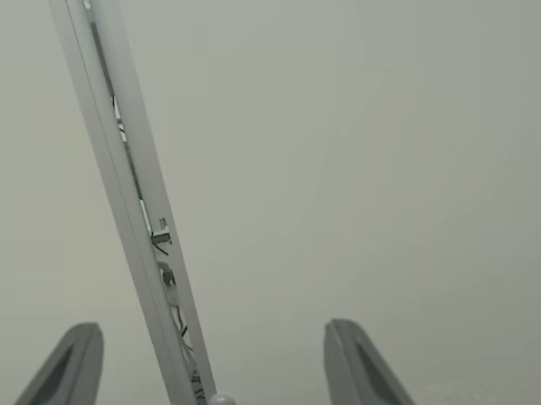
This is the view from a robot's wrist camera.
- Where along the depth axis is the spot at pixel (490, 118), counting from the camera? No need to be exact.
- 27 inches.
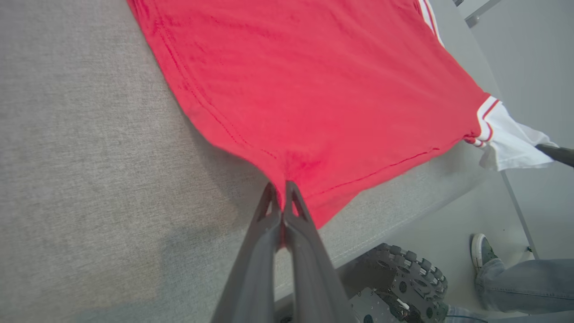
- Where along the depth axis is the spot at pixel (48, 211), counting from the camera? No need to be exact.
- 5 inches.
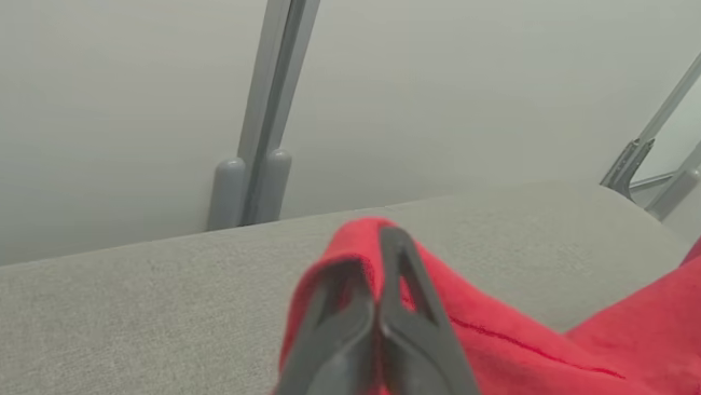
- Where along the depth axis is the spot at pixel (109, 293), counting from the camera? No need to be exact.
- 14 inches.
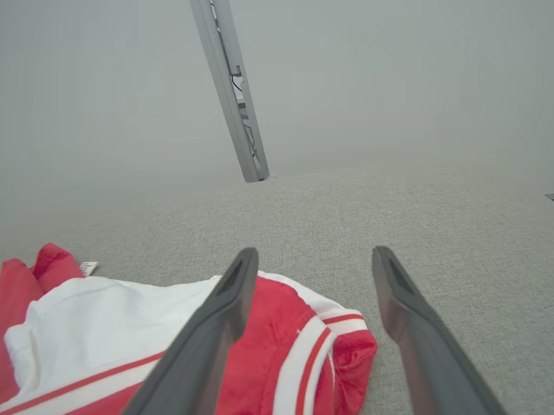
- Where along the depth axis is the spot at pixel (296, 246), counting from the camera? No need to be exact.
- 11 inches.
